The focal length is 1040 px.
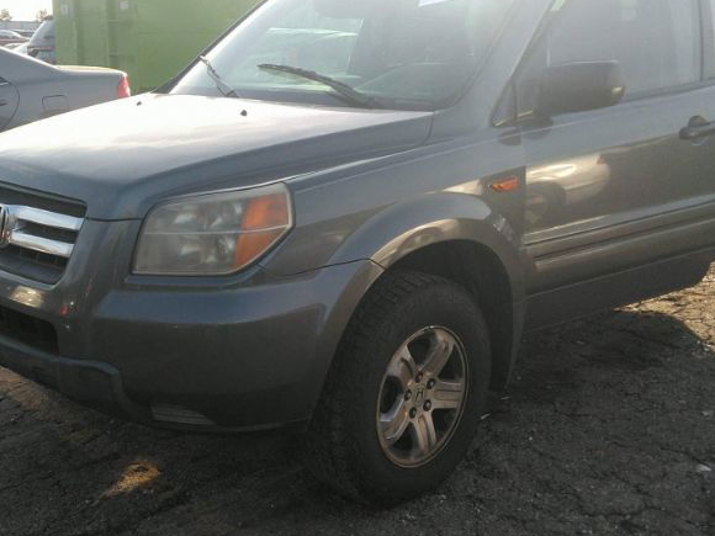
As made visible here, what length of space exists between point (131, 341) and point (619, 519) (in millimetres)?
1675

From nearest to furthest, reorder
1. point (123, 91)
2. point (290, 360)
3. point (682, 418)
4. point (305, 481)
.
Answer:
point (290, 360)
point (305, 481)
point (682, 418)
point (123, 91)

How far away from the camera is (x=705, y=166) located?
4.49 meters

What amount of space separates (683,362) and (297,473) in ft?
6.96

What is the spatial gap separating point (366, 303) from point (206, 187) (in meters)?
0.60

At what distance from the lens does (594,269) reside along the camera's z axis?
13.2 feet

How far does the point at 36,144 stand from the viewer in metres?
3.47

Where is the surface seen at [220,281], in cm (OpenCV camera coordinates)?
(-38, 4, 290)

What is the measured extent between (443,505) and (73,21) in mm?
11497

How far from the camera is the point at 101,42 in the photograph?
43.3ft

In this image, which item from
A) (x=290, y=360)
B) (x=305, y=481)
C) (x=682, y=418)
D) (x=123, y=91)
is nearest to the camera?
(x=290, y=360)

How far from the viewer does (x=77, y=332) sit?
2.96 m

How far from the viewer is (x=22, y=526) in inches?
127

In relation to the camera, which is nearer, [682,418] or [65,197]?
[65,197]

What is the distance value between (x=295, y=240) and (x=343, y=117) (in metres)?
0.69

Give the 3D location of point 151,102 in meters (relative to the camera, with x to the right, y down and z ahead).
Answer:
(-0.82, -0.65, 4.11)

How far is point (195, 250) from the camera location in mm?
2935

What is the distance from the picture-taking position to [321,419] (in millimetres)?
3138

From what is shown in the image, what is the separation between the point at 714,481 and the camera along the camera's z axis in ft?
12.2

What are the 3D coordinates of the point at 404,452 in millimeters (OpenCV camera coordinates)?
(152, 597, 3378)

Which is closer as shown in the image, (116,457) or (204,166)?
(204,166)

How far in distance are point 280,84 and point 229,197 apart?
3.82ft

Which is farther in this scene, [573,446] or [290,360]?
[573,446]
